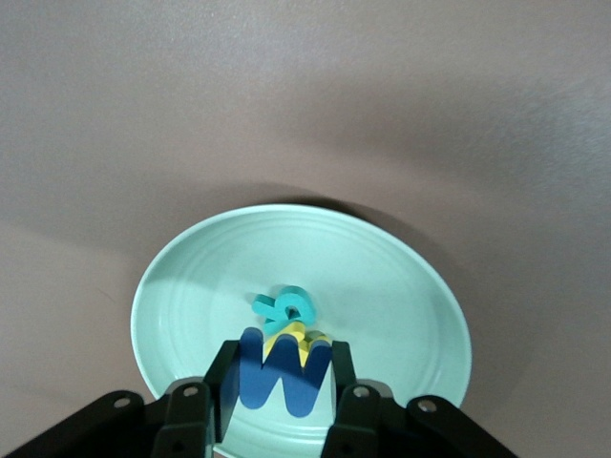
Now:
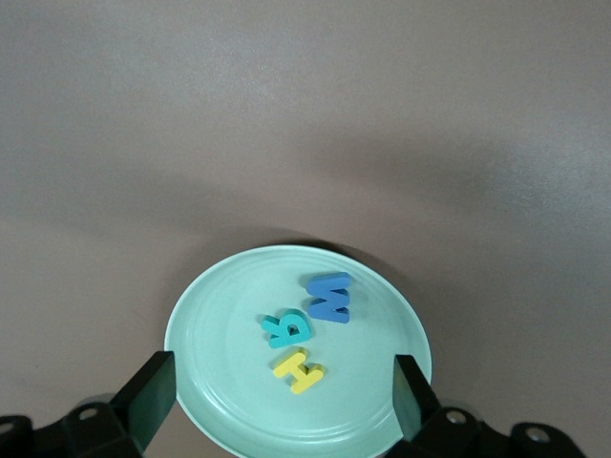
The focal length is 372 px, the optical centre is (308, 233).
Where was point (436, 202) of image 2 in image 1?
[483, 142]
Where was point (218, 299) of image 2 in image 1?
[196, 274]
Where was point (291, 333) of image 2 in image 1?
[291, 316]
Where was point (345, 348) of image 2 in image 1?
[357, 334]
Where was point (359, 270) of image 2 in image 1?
[373, 235]
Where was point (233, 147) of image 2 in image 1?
[203, 71]
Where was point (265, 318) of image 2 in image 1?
[257, 298]
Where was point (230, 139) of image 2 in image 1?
[198, 60]
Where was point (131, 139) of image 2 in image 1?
[67, 65]
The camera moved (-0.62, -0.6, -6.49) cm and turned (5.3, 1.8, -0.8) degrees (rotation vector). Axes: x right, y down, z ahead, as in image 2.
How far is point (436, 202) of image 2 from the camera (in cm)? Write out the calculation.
Same point in image 1: (483, 142)
Lens distortion: small
Corrected for the turn = (483, 142) rotated by (-5.3, -1.8, 0.8) degrees = (467, 181)
Shift in x = 467 - 436 = 31 px
Pixels from centre = 467 - 308 = 159 px
Depth = (focal length * move right - pixels from centre * move ahead) / shift = (372 * (-0.62) - 159 * (-6.49)) / 31 = (-230.64 - (-1031.91)) / 31 = 801.27 / 31 = 25.8 cm
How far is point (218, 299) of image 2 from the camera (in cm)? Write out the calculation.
Same point in image 1: (196, 274)
Lens distortion: small
Corrected for the turn = (196, 274) rotated by (-5.3, -1.8, 0.8) degrees = (181, 308)
Shift in x = 181 - 218 = -37 px
Pixels from centre = 181 - 308 = -127 px
Depth = (focal length * move right - pixels from centre * move ahead) / shift = (372 * (-0.62) - (-127) * (-6.49)) / (-37) = (-230.64 - 824.23) / (-37) = -1054.87 / (-37) = 28.5 cm
